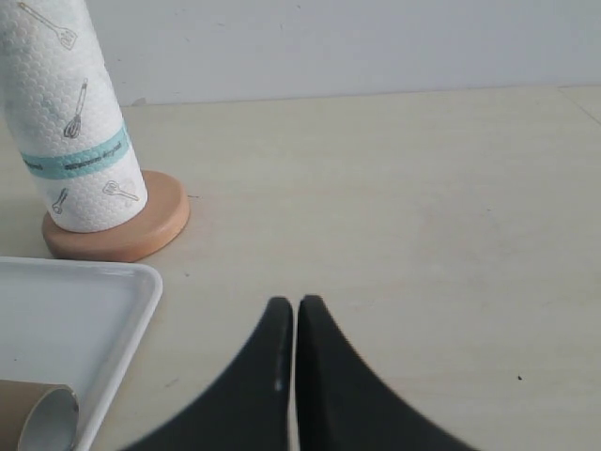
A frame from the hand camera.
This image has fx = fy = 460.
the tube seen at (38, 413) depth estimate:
236 mm.
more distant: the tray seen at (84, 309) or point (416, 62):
Point (416, 62).
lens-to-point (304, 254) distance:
393 mm.
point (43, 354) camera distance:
322 mm.
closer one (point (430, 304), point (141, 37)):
Point (430, 304).
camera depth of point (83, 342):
328 mm.
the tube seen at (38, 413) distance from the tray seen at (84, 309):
124 mm.
